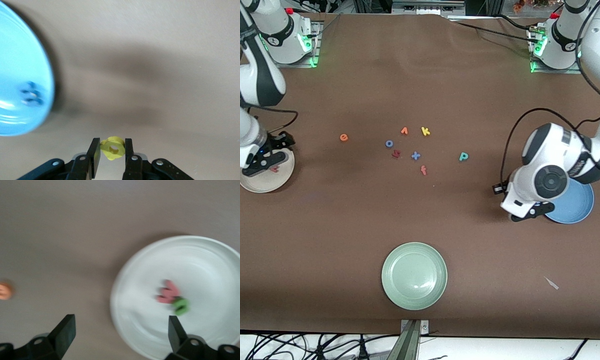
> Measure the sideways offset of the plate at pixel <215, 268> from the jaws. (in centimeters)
right by 12.6
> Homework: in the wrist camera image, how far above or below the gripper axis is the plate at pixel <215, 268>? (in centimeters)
up by 4.1
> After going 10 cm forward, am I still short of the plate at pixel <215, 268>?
no
